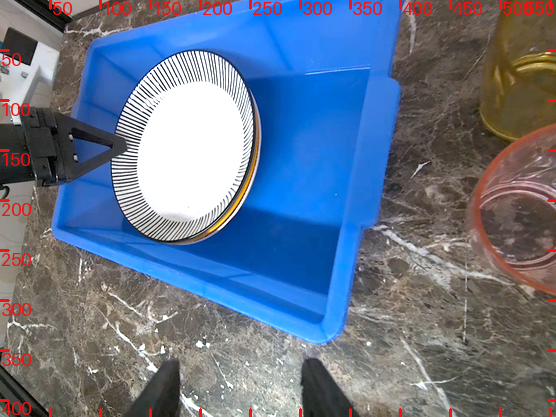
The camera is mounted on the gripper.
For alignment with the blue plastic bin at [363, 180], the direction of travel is right.
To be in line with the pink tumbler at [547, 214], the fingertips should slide 23 cm right.
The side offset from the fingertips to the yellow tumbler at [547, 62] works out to 24 cm right.
